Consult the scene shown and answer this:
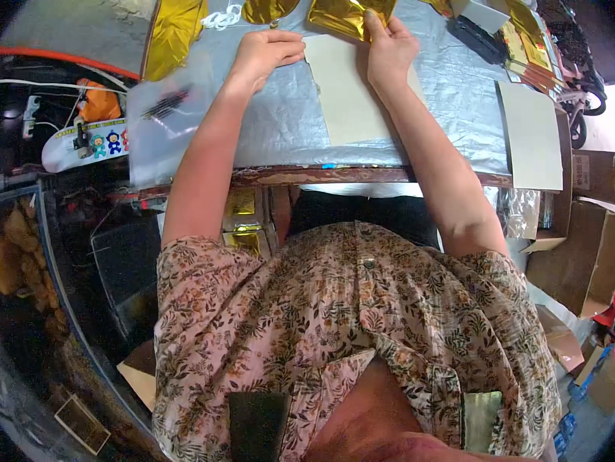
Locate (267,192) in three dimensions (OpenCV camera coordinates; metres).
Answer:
(-0.155, -0.148, 0.901)

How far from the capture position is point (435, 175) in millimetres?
261

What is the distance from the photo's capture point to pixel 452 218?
253 millimetres

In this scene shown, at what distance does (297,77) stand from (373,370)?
40.2 cm

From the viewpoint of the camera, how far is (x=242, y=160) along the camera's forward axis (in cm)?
36.7

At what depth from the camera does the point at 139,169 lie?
37.8 centimetres

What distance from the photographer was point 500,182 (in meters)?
0.289

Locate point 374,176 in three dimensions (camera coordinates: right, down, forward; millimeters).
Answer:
(97, -78, 329)

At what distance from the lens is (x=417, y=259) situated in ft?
0.859

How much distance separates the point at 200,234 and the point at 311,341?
0.616ft

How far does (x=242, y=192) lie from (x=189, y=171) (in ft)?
2.299

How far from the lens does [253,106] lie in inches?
13.67

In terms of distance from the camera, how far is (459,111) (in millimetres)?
292

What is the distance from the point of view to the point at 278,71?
32.6 centimetres

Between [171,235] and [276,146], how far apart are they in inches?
8.07

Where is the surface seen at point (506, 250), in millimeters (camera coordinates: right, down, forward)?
(247, 24, 217)

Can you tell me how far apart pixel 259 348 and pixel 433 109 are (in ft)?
1.311
